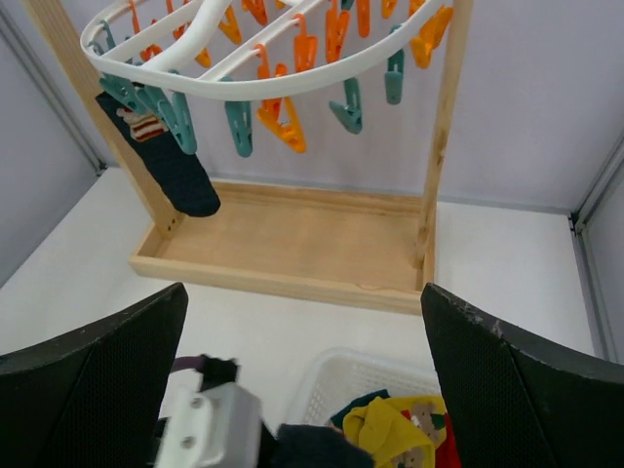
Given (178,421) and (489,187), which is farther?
(489,187)

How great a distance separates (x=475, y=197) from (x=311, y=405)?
0.573 meters

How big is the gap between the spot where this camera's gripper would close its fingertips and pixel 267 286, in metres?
0.544

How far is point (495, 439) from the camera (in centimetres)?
9.0

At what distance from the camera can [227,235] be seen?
2.649 feet

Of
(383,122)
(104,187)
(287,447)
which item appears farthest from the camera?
(104,187)

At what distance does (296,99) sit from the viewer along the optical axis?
757 mm

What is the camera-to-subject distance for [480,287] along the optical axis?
2.194 feet

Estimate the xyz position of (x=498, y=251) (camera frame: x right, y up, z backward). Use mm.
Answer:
(351, -26, -714)

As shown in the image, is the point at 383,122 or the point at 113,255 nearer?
the point at 383,122

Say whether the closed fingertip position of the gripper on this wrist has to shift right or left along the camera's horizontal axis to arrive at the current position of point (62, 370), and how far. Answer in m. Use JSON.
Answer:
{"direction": "left", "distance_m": 0.045}

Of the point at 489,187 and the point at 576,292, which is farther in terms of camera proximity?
the point at 489,187

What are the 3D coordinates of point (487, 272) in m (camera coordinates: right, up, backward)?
(0.318, -0.064, -0.686)

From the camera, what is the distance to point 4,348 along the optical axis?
688 millimetres

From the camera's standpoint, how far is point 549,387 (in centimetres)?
7.0

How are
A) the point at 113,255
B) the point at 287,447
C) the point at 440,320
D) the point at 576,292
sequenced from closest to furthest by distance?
1. the point at 440,320
2. the point at 287,447
3. the point at 576,292
4. the point at 113,255

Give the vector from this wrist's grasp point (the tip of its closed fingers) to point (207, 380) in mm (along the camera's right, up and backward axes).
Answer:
(-54, -59, -61)

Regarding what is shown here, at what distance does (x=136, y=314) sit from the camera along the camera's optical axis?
0.107m

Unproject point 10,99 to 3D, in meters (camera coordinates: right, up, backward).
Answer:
(-0.657, 0.299, -0.822)

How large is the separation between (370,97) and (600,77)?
0.363 m

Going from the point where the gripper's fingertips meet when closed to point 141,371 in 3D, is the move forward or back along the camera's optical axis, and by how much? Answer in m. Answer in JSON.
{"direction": "back", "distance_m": 0.042}

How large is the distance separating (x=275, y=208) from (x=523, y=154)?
505mm

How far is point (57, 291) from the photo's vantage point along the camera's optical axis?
763mm

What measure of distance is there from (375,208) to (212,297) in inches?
14.57

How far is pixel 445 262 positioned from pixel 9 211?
3.111 ft

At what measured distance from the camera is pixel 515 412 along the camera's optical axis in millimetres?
82

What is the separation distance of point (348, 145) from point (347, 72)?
51.9cm
